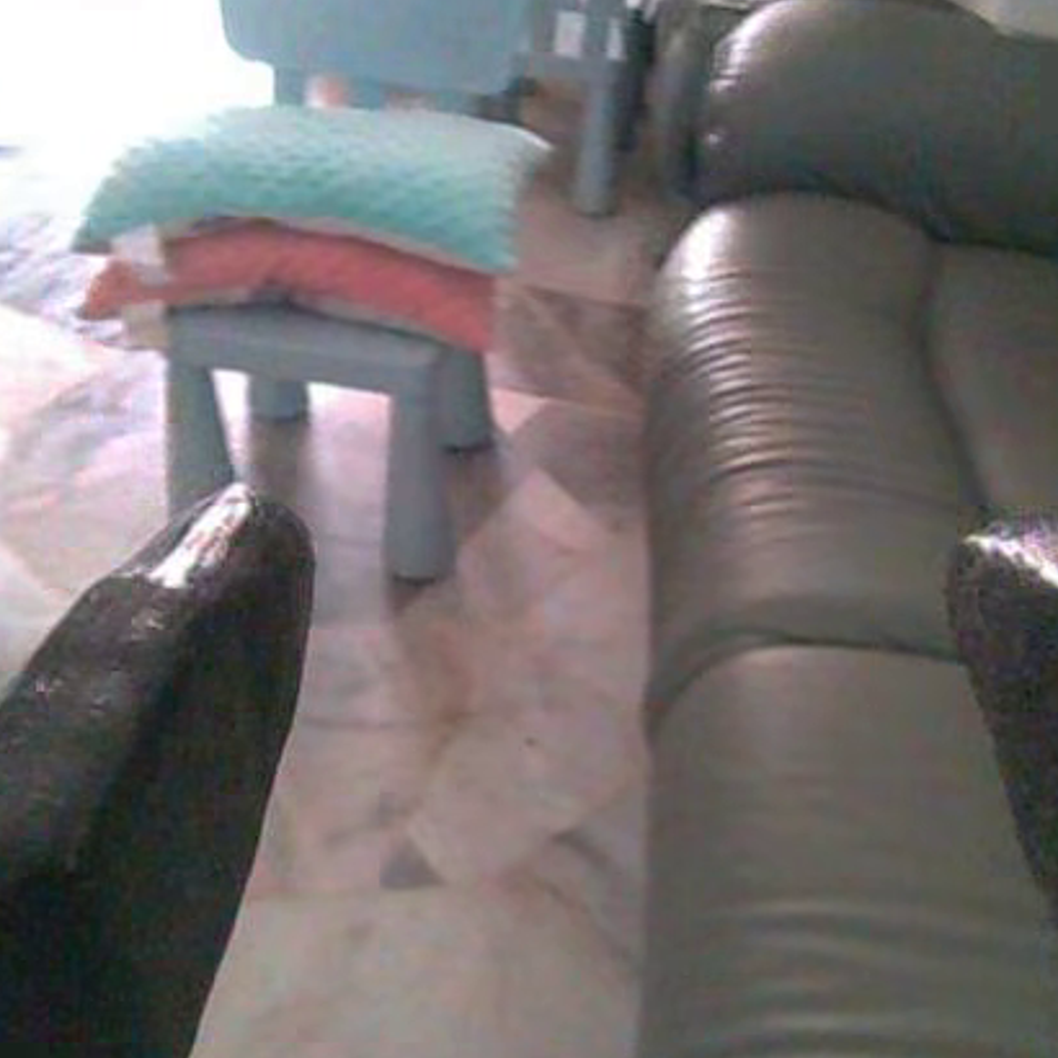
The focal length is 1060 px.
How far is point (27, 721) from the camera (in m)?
0.063
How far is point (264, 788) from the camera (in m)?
0.090
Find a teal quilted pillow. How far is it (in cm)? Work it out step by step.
Position in the image: (421, 181)
Edges: (113, 172), (520, 195)
Apparent span = sqrt((520 - 113)^2 + (195 - 172)^2) = 408 px
True span ≈ 39.8 cm
Distance = focal length * true span / apparent span = 1060 * 39.8 / 408 = 103.4 cm
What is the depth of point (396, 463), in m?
1.161
